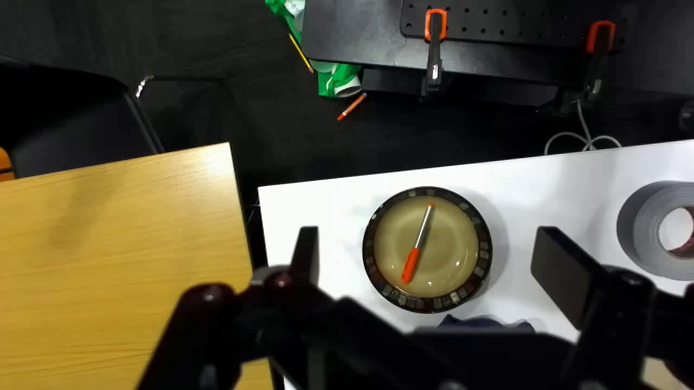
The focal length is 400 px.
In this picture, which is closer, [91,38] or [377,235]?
[377,235]

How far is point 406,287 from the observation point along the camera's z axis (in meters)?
0.659

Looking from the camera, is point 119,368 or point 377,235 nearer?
point 377,235

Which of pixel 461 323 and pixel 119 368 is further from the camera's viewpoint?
pixel 119 368

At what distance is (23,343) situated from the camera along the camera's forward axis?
76.6 centimetres

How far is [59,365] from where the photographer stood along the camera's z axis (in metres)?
0.763

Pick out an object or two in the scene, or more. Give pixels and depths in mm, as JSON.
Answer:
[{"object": "floor", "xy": [227, 38], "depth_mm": 1360}, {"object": "bowl", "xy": [452, 243], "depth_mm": 660}, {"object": "duct tape roll", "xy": [648, 233], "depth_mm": 582}]

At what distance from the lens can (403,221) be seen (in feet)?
2.191

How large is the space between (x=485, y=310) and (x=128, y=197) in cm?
65.9

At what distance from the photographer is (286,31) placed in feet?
4.390

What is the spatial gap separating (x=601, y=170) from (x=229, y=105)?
1140 millimetres

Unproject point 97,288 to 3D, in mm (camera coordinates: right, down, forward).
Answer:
(-468, 170, 737)

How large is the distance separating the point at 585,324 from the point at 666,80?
61.7 cm

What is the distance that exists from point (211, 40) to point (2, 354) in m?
1.051

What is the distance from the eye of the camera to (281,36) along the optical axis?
1.340 meters

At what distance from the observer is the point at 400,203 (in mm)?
650

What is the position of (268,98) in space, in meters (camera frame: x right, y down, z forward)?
(-0.280, -0.335, 1.362)

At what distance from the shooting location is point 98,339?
2.457 feet
